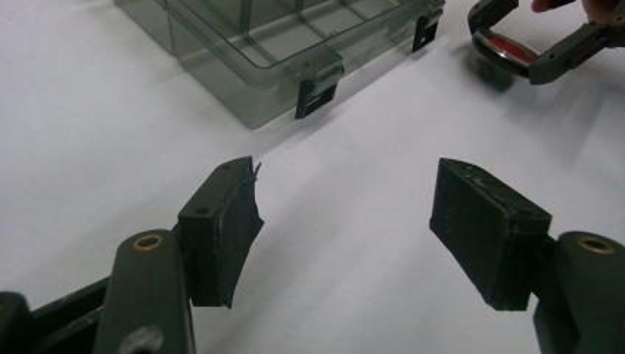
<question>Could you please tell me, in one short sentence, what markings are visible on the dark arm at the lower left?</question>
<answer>It has a brass-coloured ring near its top and a pale smudge lower down.</answer>
<question>Need depth of the box at pixel <251, 44> from the camera. (Unit: centimetres) Roughly is fine.</question>
<answer>20</answer>
<question>need distance point <307, 275> to the box at pixel <251, 44>
(Unit: centimetres) Roughly is fine.</question>
<answer>14</answer>
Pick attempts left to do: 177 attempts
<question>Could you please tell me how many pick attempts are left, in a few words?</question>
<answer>177 attempts</answer>
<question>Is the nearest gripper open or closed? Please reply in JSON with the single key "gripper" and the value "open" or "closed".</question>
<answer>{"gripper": "open"}</answer>
<question>Quick sanity check: point <199, 199> more than 10 centimeters out from the camera? True or false?</question>
<answer>false</answer>
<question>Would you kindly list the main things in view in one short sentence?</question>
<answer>There is a clear grey plastic box, two dark grippers, a round reddish object and part of a hand, with a white surface beneath.</answer>
